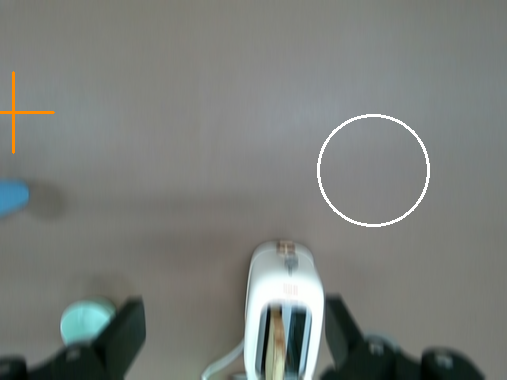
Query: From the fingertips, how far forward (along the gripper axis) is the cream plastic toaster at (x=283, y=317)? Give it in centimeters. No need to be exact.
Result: 35cm forward.
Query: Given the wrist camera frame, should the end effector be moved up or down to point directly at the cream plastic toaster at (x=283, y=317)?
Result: Down from the camera's view.
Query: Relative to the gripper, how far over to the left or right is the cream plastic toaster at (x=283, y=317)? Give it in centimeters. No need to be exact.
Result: About 6cm to the right.
